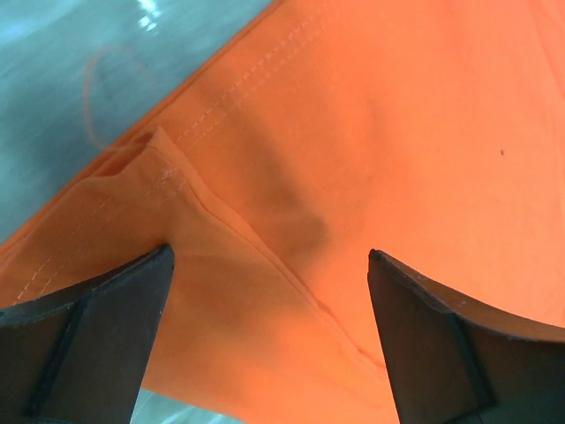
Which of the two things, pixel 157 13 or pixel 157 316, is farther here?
pixel 157 316

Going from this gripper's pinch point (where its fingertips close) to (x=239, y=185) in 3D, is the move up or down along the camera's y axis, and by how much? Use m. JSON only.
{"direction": "up", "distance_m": 0.031}

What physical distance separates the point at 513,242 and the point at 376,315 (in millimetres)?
207

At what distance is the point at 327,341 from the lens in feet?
0.70

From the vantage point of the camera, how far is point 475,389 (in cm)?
6.6

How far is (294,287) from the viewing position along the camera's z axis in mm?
188

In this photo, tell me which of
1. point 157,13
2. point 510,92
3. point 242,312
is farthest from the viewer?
point 510,92

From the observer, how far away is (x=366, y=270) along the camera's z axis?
0.694 feet

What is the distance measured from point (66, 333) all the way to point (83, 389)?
1.8 cm

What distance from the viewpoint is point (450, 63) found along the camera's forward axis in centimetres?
17.7

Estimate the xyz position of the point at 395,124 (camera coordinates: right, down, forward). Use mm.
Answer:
(59, -46, 178)

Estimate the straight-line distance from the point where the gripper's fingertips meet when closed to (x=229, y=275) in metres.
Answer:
0.03

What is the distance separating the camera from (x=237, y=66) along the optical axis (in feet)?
0.43

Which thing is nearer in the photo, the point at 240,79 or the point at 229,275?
the point at 240,79

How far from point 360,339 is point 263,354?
0.07 meters

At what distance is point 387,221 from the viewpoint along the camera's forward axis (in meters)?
0.20

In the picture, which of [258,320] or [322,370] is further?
[322,370]

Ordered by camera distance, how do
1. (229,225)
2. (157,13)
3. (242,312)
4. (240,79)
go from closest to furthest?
(157,13) < (240,79) < (229,225) < (242,312)

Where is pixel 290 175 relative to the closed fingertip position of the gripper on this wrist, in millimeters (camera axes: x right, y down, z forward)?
(10, -36, 11)

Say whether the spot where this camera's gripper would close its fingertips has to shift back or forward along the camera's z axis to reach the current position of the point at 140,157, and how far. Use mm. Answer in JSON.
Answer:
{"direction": "back", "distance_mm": 24}

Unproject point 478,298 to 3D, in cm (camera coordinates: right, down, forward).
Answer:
(16.2, 6.9, 28.0)

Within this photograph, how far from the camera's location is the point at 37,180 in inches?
4.67

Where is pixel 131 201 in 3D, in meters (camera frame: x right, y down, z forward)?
(-0.058, -0.005, 0.132)

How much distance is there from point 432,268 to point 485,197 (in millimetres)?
62

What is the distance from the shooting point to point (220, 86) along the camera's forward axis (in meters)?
0.13

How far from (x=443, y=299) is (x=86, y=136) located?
0.408 ft

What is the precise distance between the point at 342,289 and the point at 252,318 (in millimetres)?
58
